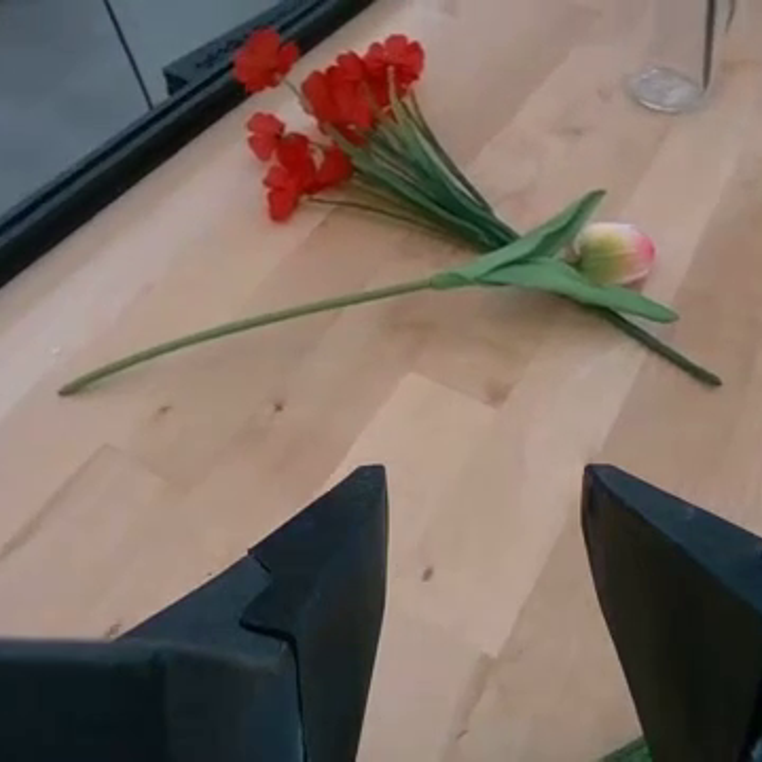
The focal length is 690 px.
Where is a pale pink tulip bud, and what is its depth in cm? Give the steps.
Pixel: (617, 255)
Endpoints: (573, 250), (655, 257)
Apparent size = √((655 − 573)² + (257 − 250)²) = 82 px
Physical size ≈ 4.2 cm
Distance = focal length × physical size / apparent size = 690 × 4.2 / 82 = 35.3 cm
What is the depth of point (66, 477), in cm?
28.8
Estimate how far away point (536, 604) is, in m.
0.258
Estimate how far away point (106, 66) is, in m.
2.181
